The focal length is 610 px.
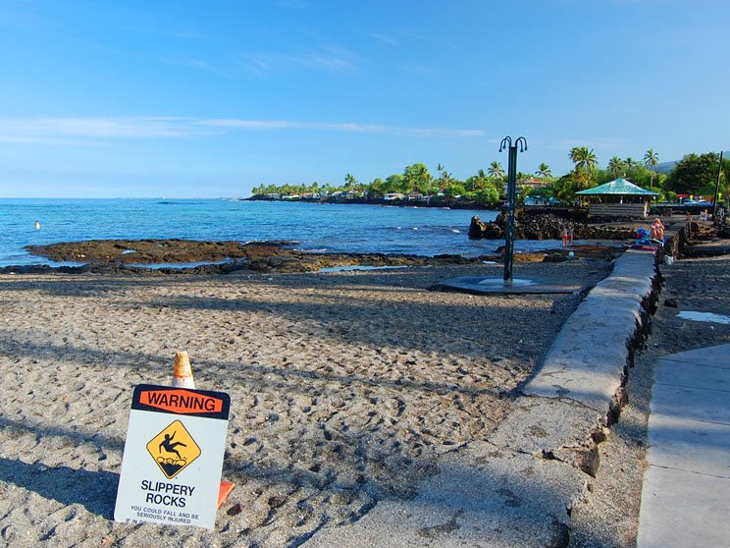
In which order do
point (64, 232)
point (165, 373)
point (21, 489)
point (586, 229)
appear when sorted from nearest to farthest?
1. point (21, 489)
2. point (165, 373)
3. point (586, 229)
4. point (64, 232)

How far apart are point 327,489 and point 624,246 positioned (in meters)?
31.2

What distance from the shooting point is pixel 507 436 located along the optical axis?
423 centimetres

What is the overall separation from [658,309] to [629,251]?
30.9 feet

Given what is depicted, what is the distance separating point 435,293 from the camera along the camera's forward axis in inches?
496

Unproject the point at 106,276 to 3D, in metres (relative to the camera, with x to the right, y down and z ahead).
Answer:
(-8.14, 0.08, 19.01)

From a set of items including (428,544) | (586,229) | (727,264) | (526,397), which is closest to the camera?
(428,544)

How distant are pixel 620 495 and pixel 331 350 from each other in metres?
3.92

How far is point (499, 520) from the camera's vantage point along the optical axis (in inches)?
122

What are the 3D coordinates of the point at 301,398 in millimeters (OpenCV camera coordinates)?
(-547, 1072, 5251)

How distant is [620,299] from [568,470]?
6.17 meters

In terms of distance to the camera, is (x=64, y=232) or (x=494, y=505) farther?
(x=64, y=232)

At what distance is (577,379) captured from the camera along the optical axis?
537 cm

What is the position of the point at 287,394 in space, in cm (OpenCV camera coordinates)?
(-68, 106, 537)

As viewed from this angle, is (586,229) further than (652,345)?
Yes

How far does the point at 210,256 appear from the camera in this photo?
1202 inches

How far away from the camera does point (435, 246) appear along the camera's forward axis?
39397mm

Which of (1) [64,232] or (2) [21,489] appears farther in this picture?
(1) [64,232]

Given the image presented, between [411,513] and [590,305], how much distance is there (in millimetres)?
6377

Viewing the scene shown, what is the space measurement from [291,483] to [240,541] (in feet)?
2.21

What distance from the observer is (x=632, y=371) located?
6.33 metres

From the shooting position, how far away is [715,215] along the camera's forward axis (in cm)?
4704

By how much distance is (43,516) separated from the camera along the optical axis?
3274 millimetres
